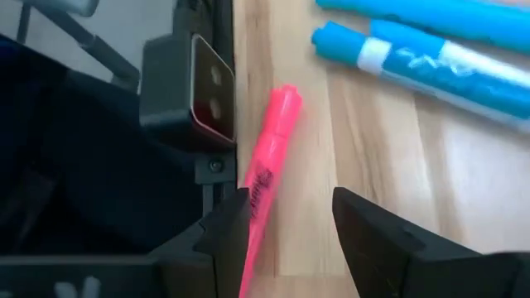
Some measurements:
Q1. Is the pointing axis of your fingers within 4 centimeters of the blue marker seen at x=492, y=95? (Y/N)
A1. N.

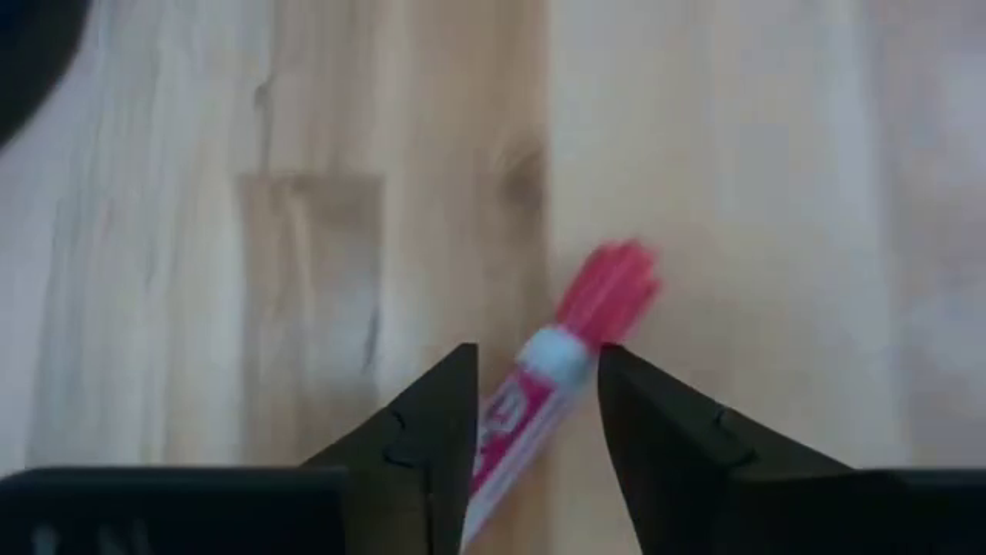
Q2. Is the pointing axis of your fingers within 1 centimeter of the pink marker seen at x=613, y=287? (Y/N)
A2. N.

